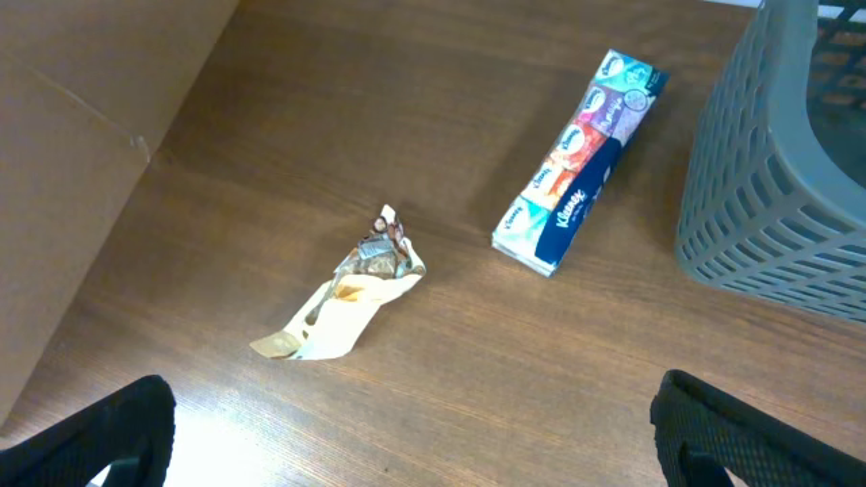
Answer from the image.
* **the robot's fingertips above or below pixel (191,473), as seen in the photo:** Above.
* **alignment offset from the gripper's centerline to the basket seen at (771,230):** Right: 8.5 in / down: 1.7 in.
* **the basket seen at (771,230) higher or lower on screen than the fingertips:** Higher.
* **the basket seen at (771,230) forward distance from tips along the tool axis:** 7.3 in.
